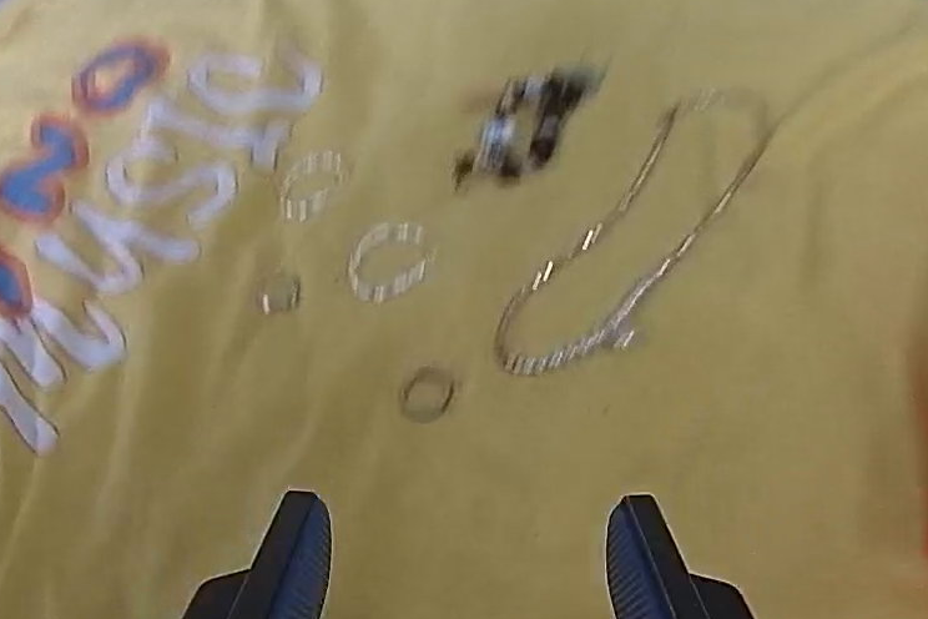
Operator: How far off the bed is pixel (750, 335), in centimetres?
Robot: ~0.0cm
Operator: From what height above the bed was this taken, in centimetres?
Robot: ~24.6cm
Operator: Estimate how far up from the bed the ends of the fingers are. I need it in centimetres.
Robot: ~12.3cm
